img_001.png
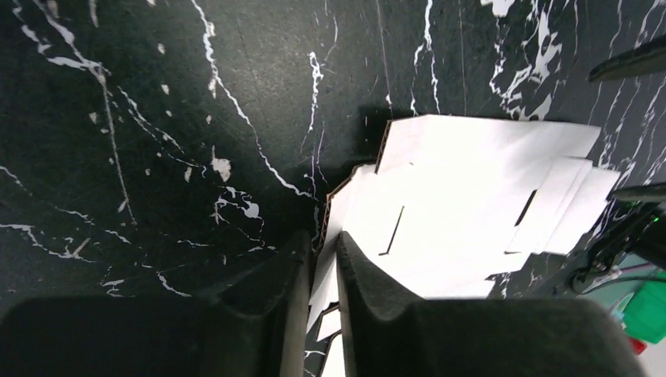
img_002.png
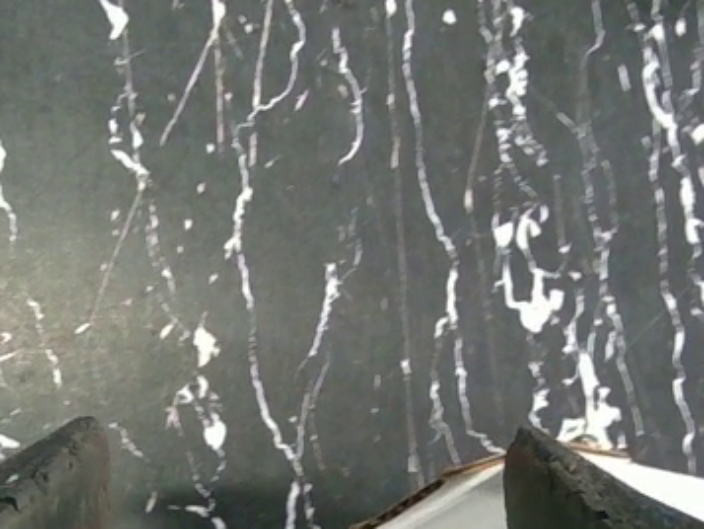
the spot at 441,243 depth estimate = 27.3 cm.
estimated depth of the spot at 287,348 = 22.8 cm.
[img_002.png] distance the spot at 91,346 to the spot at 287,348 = 5.5 cm.
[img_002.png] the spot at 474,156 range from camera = 29.0 cm.
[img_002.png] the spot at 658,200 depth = 36.2 cm.
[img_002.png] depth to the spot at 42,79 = 19.6 cm.
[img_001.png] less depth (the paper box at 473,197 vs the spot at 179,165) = The spot at 179,165.
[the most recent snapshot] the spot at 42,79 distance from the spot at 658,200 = 25.8 cm.
